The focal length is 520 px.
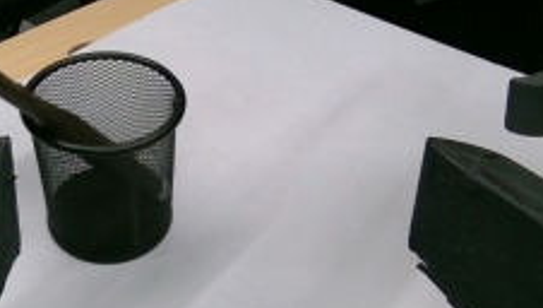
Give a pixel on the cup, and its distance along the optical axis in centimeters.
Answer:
(109, 167), 25.7 centimeters

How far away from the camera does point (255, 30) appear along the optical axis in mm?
551

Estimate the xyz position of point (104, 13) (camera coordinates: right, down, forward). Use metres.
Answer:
(-0.190, -0.160, 0.573)

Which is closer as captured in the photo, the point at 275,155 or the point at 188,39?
the point at 275,155

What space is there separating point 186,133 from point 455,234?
33.2 cm

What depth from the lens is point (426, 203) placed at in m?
0.106

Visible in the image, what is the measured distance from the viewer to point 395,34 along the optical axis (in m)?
0.584

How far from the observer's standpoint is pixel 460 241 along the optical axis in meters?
0.097

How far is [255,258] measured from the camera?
33.6 centimetres

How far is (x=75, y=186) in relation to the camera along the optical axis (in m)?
0.267

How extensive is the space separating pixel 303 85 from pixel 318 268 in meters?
0.202

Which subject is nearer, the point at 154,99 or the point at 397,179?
the point at 154,99

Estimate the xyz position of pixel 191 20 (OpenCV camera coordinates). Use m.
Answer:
(-0.086, -0.140, 0.545)

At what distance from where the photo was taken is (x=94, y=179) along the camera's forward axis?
0.859ft

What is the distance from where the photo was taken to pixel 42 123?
242 millimetres

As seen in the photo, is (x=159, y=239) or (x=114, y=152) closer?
(x=114, y=152)

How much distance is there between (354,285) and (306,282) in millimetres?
30
